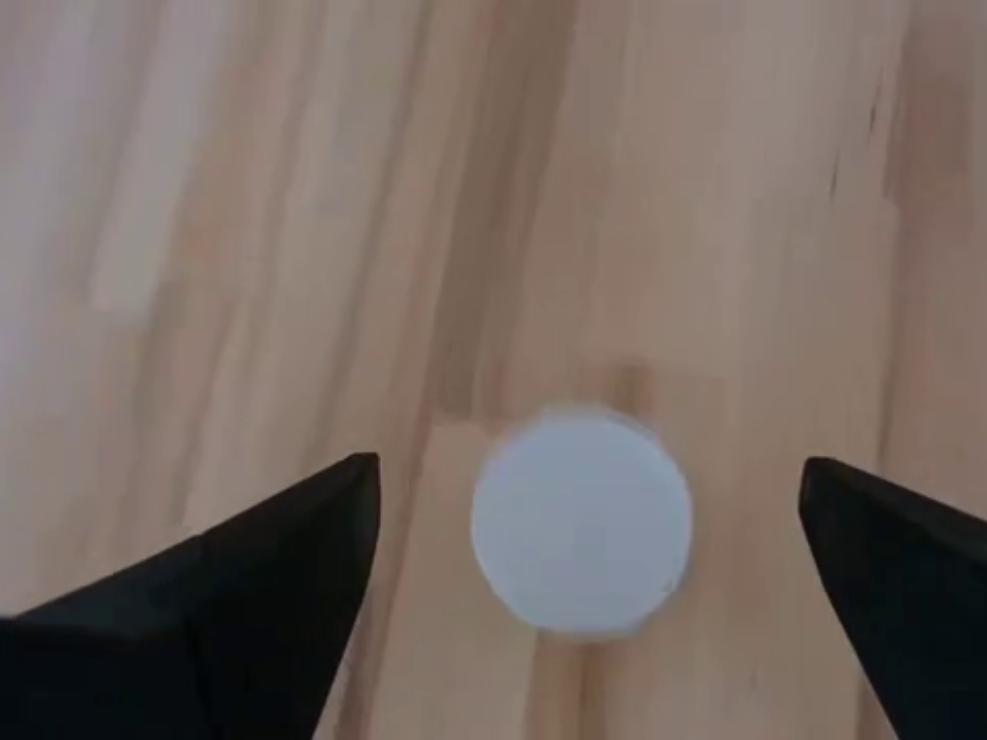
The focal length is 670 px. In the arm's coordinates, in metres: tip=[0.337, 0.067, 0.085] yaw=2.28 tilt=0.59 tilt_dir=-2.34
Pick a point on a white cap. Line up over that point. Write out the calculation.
White cap: at (585, 500)
Going straight down, the gripper lands at: (604, 501)
Gap right in the image ≈ -0.004 m
Gap up in the image ≈ 0.000 m
Image right, in the arm's axes = (cos(yaw), sin(yaw)) = (cos(2.28), sin(2.28)) = (-0.651, 0.759)
Image up, in the arm's axes = (-sin(yaw), cos(yaw)) = (-0.759, -0.651)
Move = gap right × image right + gap up × image up = -0.004 × (-0.651, 0.759) + 0.000 × (-0.759, -0.651) = (0.003, -0.003) m
New position = tip + move = (0.337, 0.067) + (0.003, -0.003) = (0.340, 0.064) m
Distance to move = √(0.003² + (-0.003)²) = 0.004 m
Already lined up (within 0.02 m)? 0.004 < 0.02, so yes
